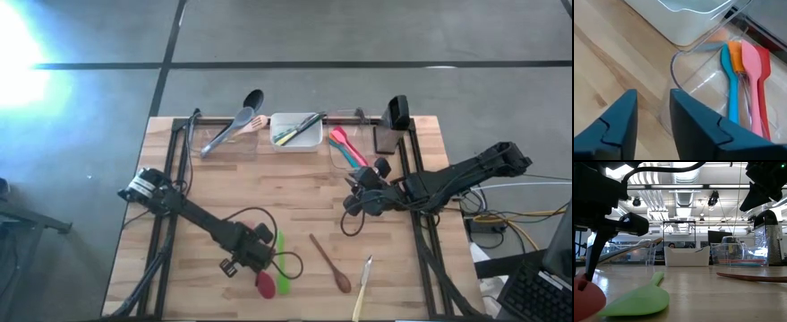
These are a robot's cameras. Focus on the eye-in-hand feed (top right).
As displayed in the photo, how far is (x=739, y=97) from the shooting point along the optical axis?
1.104ft

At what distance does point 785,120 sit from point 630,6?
11.52 inches

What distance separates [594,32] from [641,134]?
0.563 ft

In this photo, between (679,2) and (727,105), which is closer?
(727,105)

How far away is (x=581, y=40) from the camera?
1.044 feet

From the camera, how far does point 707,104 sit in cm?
32.5

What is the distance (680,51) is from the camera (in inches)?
14.23

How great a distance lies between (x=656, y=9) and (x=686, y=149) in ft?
0.920

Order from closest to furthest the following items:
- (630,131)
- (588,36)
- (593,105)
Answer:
(630,131) → (593,105) → (588,36)

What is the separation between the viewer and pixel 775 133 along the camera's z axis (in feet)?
1.096

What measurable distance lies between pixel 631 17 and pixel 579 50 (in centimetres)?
10.9

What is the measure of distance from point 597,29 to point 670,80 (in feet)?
0.456

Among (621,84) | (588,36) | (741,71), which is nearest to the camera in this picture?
(621,84)

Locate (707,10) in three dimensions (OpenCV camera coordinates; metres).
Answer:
(0.047, -0.123, 0.411)

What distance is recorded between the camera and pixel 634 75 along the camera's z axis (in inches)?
12.38

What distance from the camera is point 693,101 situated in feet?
0.311

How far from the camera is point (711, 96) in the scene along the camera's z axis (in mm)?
334

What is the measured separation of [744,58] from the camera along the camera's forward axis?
0.364m

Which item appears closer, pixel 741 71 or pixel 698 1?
pixel 741 71

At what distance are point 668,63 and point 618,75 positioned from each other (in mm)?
78

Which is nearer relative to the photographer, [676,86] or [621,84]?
[621,84]

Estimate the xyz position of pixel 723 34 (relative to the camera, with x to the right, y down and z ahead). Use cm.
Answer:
(7.1, -7.9, 40.7)

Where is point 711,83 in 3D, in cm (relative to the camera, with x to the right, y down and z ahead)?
(4.2, 0.4, 34.6)
